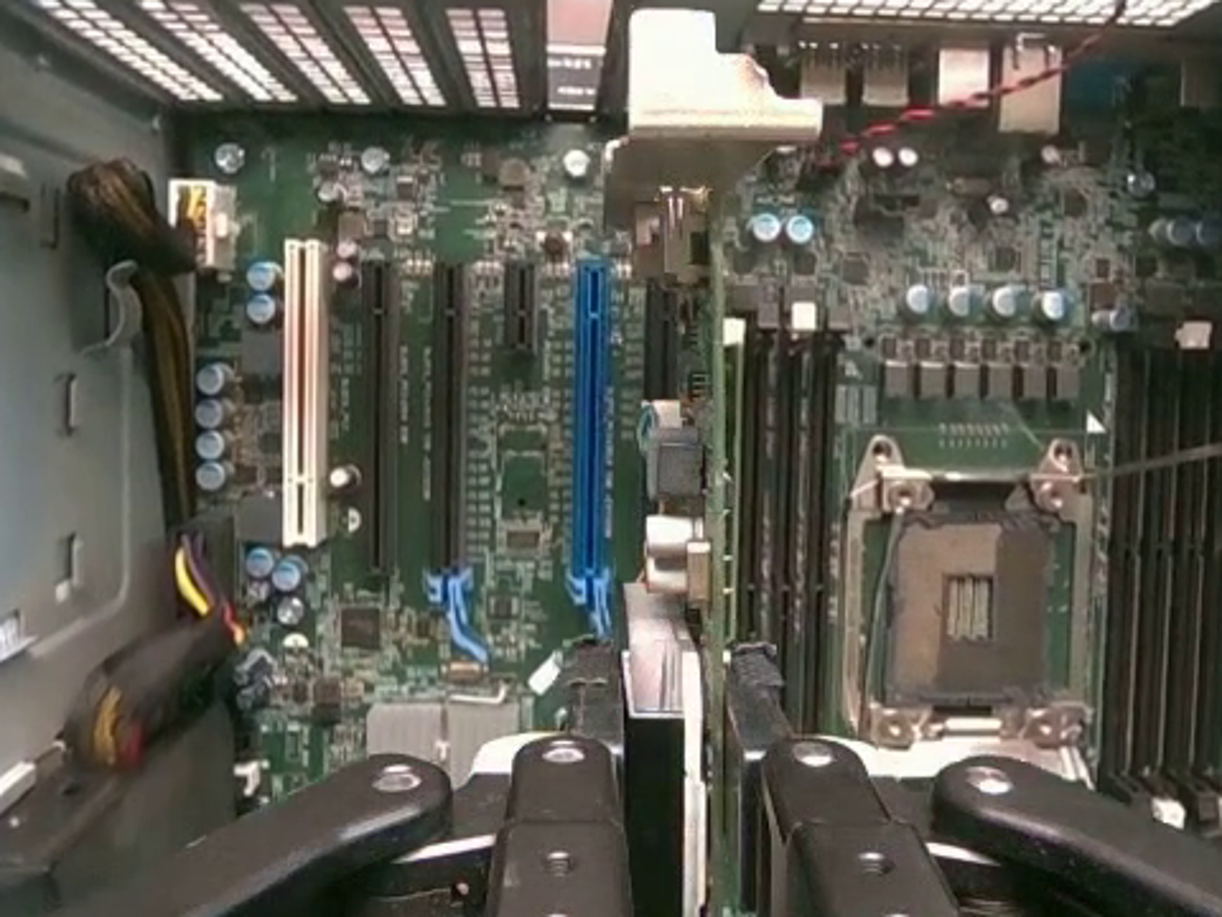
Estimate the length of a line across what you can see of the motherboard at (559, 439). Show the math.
Physical size ≈ 27.2 cm
Endpoints: (200, 461), (1117, 407)
Size in pixels = sqrt((1117 - 200)^2 + (461 - 407)^2) = 919 px
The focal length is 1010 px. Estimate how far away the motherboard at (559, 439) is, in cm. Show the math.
Depth = focal length * physical size / size in pixels = 1010 * 27.2 / 919 = 29.9 cm
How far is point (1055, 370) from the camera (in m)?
0.29
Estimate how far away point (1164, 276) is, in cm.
30.2
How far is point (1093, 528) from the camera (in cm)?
30.4
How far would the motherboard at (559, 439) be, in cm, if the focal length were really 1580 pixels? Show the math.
Depth = focal length * physical size / size in pixels = 1580 * 27.2 / 919 = 46.8 cm
